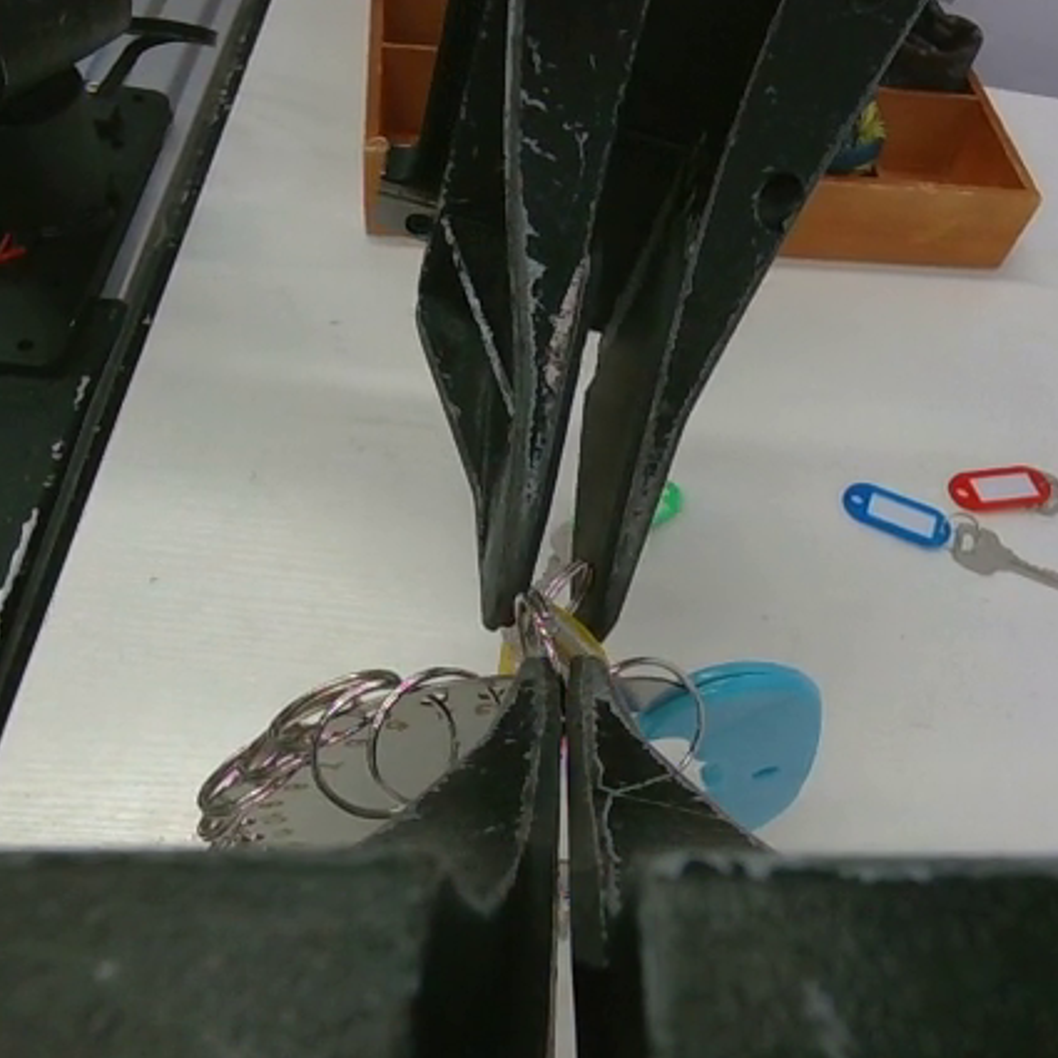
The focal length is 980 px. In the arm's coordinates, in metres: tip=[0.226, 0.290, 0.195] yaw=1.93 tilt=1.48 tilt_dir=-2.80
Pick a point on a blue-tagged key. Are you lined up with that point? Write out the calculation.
Blue-tagged key: at (897, 516)
Going straight down, the gripper lands at: (470, 948)
Error right in the picture ≈ 0.175 m
Error up in the picture ≈ 0.183 m
Picture right, in the arm's axes = (cos(yaw), sin(yaw)) = (cos(1.93), sin(1.93)) = (-0.352, 0.936)
Picture up, in the arm's axes = (-sin(yaw), cos(yaw)) = (-0.936, -0.352)
Move = error right × picture right + error up × picture up = 0.175 × (-0.352, 0.936) + 0.183 × (-0.936, -0.352) = (-0.233, 0.099) m
Target = tip + move = (0.226, 0.290) + (-0.233, 0.099) = (-0.007, 0.389) m
Length of the move = √((-0.233)² + 0.099²) = 0.253 m
Lined up (within 0.02 m)? 0.253 ≥ 0.02, so no
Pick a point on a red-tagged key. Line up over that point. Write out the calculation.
Red-tagged key: at (1004, 491)
Going straight down, the gripper lands at: (470, 948)
Error right in the picture ≈ 0.230 m
Error up in the picture ≈ 0.202 m
Picture right, in the arm's axes = (cos(yaw), sin(yaw)) = (cos(1.93), sin(1.93)) = (-0.352, 0.936)
Picture up, in the arm's axes = (-sin(yaw), cos(yaw)) = (-0.936, -0.352)
Move = error right × picture right + error up × picture up = 0.230 × (-0.352, 0.936) + 0.202 × (-0.936, -0.352) = (-0.270, 0.144) m
Target = tip + move = (0.226, 0.290) + (-0.270, 0.144) = (-0.044, 0.434) m
Length of the move = √((-0.270)² + 0.144²) = 0.306 m
Lined up already (within 0.02 m)? 0.306 ≥ 0.02, so no
